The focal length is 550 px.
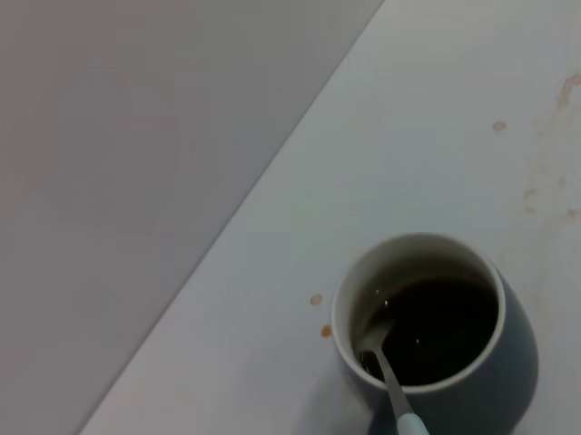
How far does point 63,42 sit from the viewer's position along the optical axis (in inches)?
12.77

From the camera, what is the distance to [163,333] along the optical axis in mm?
432

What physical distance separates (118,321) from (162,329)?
0.037 metres

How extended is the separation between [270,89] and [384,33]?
13.3 cm

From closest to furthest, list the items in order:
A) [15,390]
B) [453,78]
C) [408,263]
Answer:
1. [408,263]
2. [15,390]
3. [453,78]

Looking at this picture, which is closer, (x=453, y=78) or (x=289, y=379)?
(x=289, y=379)

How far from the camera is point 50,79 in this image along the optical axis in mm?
325

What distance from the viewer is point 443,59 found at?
1.525 ft

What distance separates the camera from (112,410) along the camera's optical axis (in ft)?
1.356

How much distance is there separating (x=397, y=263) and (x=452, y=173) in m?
0.131

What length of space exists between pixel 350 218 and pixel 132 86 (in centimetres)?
18.0

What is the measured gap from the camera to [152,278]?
42.8cm

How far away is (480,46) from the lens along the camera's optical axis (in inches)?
17.86

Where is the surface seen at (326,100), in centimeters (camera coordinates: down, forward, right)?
(-10.9, 50.4, 3.8)

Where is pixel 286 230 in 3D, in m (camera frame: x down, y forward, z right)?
(0.009, 0.437, 0.002)

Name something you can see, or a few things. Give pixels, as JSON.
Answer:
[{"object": "spoon", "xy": [392, 385]}, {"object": "cup", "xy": [440, 335]}]

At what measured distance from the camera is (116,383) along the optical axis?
1.394 feet

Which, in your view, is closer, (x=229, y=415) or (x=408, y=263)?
(x=408, y=263)
